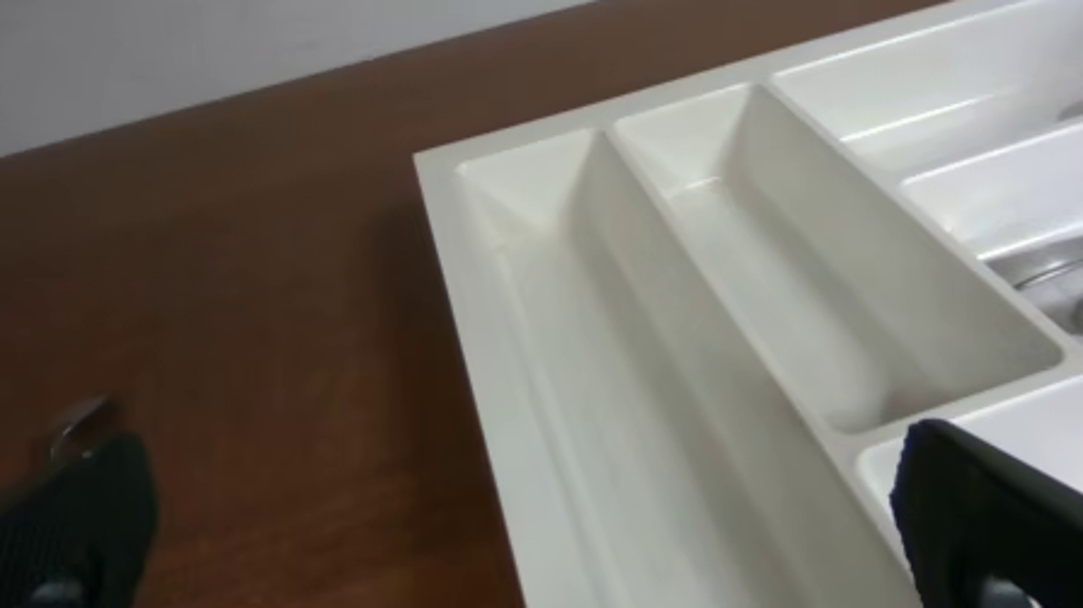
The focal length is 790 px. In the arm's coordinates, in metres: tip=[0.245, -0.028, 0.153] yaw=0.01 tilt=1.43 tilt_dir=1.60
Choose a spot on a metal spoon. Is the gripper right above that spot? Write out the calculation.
Metal spoon: pixel (1047, 260)
Going straight down, the gripper lands: below the image
Error right in the image ≈ 0.187 m
Error up in the image ≈ 0.186 m
Image right, in the arm's axes = (cos(yaw), sin(yaw)) = (cos(0.01), sin(0.01)) = (1.000, 0.010)
Image up, in the arm's axes = (-sin(yaw), cos(yaw)) = (-0.010, 1.000)
Move = error right × image right + error up × image up = 0.187 × (1.000, 0.010) + 0.186 × (-0.010, 1.000) = (0.185, 0.188) m
Goal = tip + move = (0.245, -0.028) + (0.185, 0.188) = (0.430, 0.160) m
Length of the move = √(0.185² + 0.188²) = 0.264 m
Lined up (within 0.02 m)? 0.264 ≥ 0.02, so no
